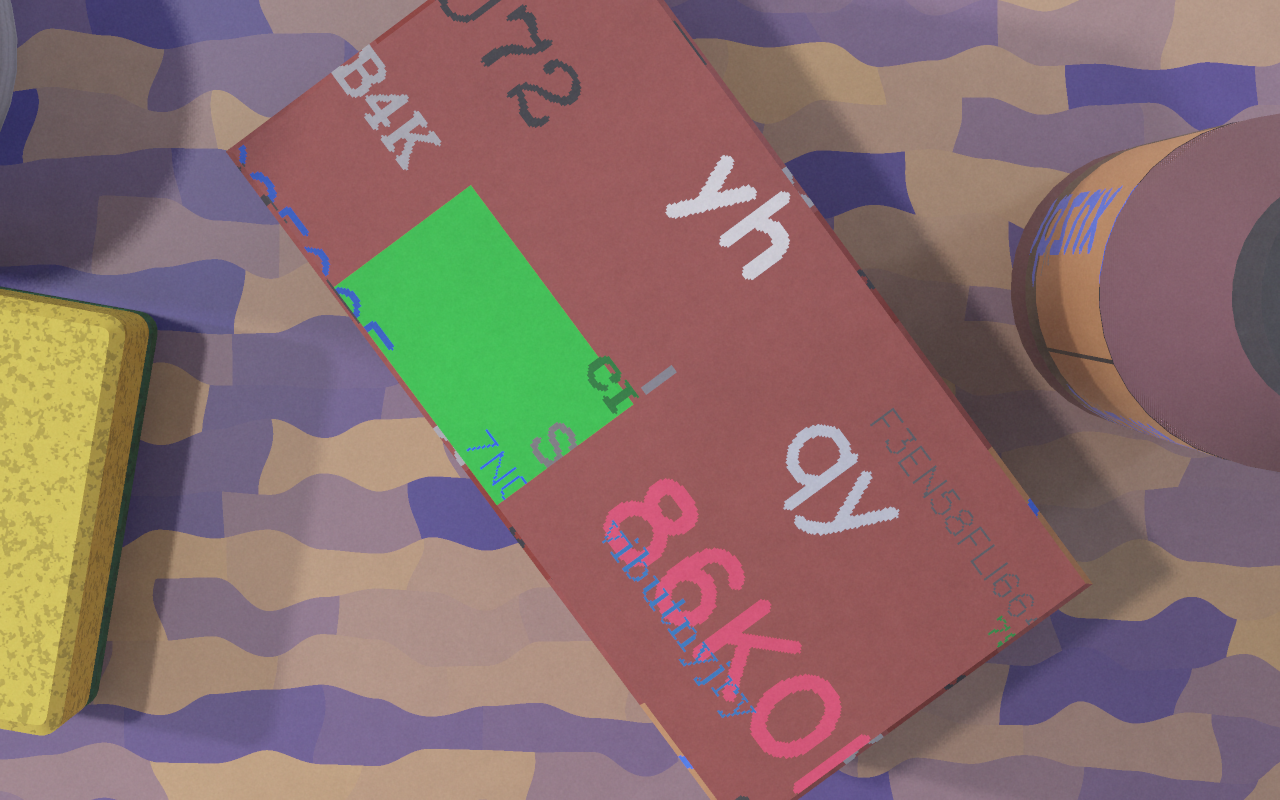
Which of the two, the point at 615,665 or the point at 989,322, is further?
the point at 989,322

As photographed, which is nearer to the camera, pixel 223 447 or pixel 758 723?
pixel 758 723

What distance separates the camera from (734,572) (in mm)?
316

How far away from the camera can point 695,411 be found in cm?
31.4

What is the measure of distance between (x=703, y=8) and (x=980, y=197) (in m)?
0.055

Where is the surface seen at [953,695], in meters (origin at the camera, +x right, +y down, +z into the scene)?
(0.052, 0.049, 0.392)

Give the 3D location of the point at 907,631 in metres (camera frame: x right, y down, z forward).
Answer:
(0.036, 0.031, 0.316)

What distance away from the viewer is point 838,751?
317mm

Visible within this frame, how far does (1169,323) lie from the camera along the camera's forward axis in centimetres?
29.1

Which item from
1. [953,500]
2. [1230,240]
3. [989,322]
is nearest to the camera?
[1230,240]

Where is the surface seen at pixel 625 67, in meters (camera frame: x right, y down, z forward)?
(-0.002, -0.044, 0.312)

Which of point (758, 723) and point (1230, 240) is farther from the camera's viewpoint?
point (758, 723)

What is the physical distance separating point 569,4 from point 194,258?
4.09 inches

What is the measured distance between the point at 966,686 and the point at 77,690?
5.72 inches

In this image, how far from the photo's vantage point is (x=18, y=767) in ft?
1.287

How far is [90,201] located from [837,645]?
5.99 inches

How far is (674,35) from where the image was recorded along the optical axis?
31.1 centimetres

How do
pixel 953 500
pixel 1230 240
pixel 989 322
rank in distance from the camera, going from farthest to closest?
pixel 989 322
pixel 953 500
pixel 1230 240

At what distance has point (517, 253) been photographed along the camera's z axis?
31.3 centimetres

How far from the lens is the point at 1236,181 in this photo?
288mm

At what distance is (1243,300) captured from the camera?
27.1 centimetres

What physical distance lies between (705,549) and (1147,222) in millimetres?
72

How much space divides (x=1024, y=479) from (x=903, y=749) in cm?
4.9
